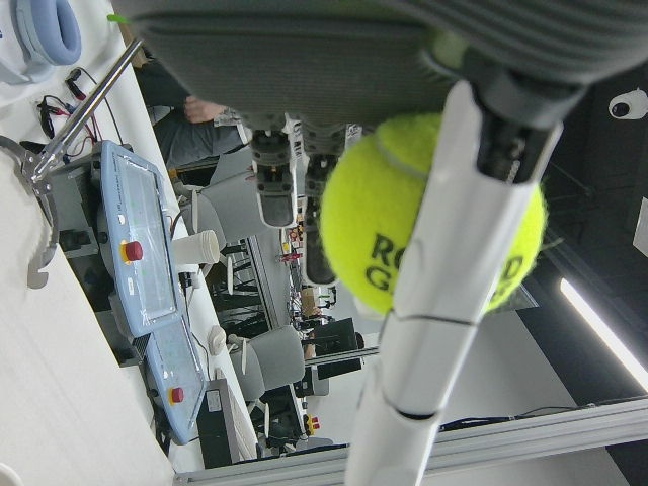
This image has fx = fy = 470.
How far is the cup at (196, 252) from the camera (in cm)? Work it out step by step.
Physical size ≈ 6.8 cm
Opposite edges: (193, 234), (198, 263)
Size in pixels = √((198 − 193)² + (263 − 234)²) = 29 px
Depth = focal length × physical size / size in pixels = 470 × 6.8 / 29 = 110.2 cm
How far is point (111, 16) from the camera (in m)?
1.016
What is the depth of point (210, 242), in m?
1.090
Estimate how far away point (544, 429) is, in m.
0.737
